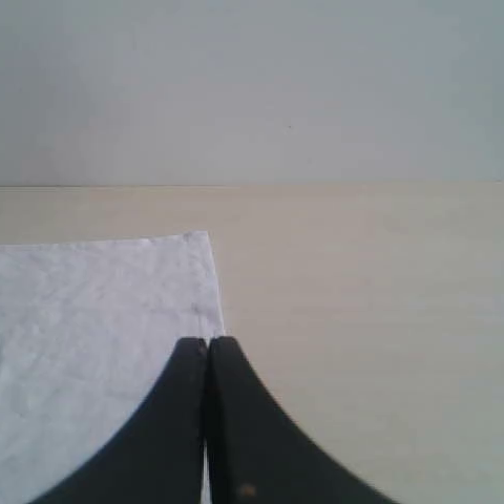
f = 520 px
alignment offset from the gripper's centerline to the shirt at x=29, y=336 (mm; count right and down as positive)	(-134, 148)
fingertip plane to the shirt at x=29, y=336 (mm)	254
